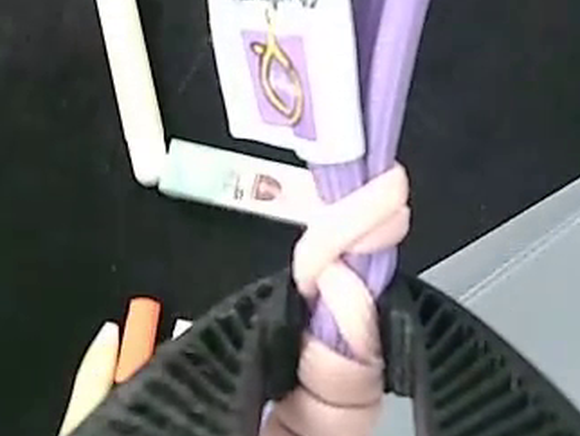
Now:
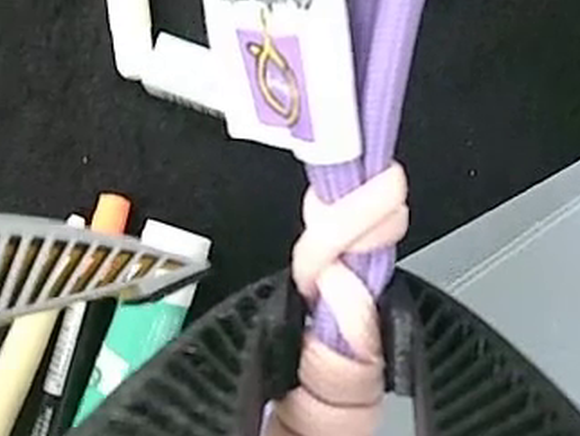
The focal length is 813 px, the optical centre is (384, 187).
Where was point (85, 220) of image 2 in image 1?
[118, 326]
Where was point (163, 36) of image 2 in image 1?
[176, 142]
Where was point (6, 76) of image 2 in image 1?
[33, 195]
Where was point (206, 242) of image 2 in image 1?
hidden
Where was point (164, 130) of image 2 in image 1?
[185, 229]
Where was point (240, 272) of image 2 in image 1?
hidden
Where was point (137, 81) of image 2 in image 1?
[155, 187]
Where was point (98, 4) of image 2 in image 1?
[112, 117]
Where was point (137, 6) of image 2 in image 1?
[149, 115]
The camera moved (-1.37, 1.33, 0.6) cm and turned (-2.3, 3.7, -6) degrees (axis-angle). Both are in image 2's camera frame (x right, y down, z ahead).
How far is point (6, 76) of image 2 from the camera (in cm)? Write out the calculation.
Same point in image 1: (33, 195)
Lens distortion: small
With the camera's turn undone = (33, 195) rotated by (2.3, -3.7, 6) degrees = (-29, 121)
Shift in y = 121 − 76 = 45 px
Pixels from centre = 121 − 187 = -66 px
Depth = (focal length × move down − pixels from centre × move ahead) ÷ shift = (813 × 1.33 − (-66) × 0.6) ÷ 45 = (1081.29 − (-39.6)) ÷ 45 = 1120.89 ÷ 45 = 24.9 cm
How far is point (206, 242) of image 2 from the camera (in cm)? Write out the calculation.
Same point in image 1: hidden, so can't triangulate
Depth ≈ 25.0 cm
